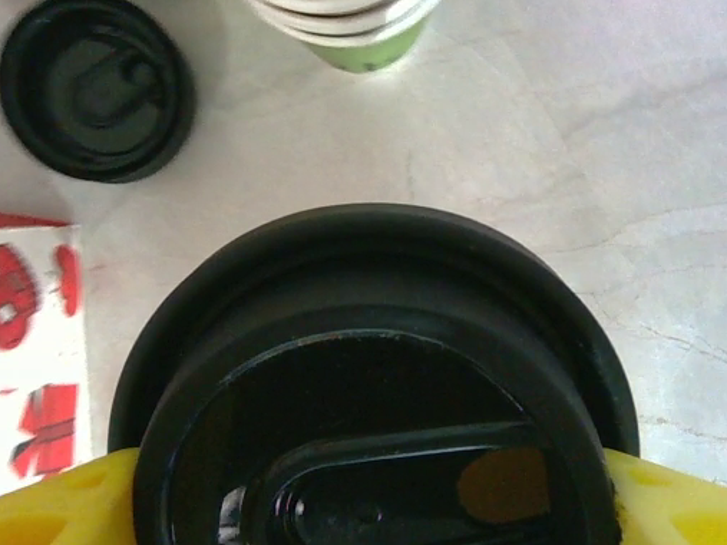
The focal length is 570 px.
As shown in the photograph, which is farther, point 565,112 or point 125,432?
point 565,112

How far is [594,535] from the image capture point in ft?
0.249

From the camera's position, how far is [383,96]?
305 millimetres

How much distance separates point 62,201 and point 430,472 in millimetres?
315

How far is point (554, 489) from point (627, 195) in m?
0.263

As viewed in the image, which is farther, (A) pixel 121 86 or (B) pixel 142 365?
(A) pixel 121 86

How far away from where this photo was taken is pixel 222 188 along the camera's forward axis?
318 mm

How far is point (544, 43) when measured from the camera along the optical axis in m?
0.296

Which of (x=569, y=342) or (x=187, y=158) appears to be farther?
(x=187, y=158)

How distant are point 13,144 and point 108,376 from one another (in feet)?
0.484

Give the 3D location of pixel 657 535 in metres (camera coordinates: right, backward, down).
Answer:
(0.034, -0.066, 0.031)

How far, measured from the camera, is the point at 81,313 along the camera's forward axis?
334 millimetres

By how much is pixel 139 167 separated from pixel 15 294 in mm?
88

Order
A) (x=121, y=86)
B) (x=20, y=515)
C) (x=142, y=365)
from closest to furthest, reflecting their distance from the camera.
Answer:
(x=20, y=515), (x=142, y=365), (x=121, y=86)

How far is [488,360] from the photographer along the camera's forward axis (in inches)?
2.87

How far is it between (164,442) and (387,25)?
0.163 meters

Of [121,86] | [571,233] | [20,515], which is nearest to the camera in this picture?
[20,515]

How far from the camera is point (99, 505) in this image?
73 millimetres

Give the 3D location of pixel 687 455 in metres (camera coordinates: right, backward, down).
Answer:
(0.184, -0.319, 0.104)

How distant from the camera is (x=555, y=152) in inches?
11.92

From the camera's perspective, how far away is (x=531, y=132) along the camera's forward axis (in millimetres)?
302

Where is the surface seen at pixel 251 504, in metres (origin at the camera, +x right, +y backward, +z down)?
(-0.016, -0.081, 0.033)

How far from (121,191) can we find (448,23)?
20.5cm
